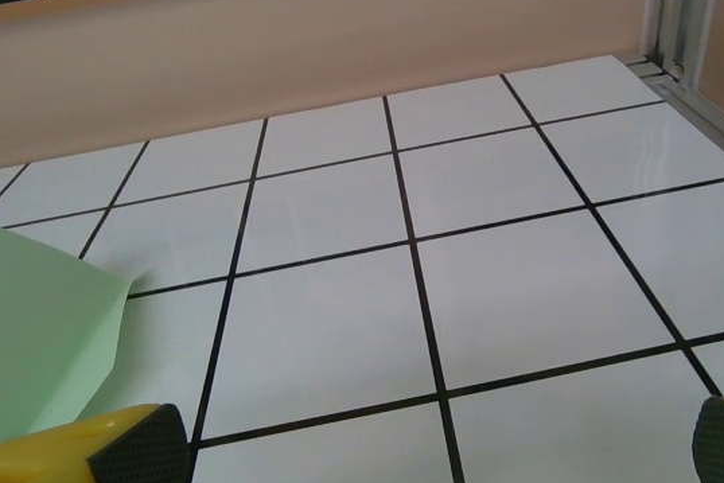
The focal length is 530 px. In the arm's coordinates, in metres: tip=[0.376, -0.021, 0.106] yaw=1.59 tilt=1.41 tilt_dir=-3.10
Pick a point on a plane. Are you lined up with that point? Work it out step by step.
Plane: at (51, 330)
Where the gripper would land if lowered vertically: below the image
Error right in the image ≈ -0.192 m
Error up in the image ≈ 0.119 m
Image right, in the arm's axes = (cos(yaw), sin(yaw)) = (cos(1.59), sin(1.59)) = (-0.019, 1.000)
Image up, in the arm's axes = (-sin(yaw), cos(yaw)) = (-1.000, -0.019)
Move = error right · image right + error up · image up = -0.192 · (-0.019, 1.000) + 0.119 · (-1.000, -0.019) = (-0.115, -0.194) m
Target = tip + move = (0.376, -0.021) + (-0.115, -0.194) = (0.261, -0.215) m
Distance to move = √((-0.115)² + (-0.194)²) = 0.226 m
Lined up (within 0.02 m)? 0.226 ≥ 0.02, so no
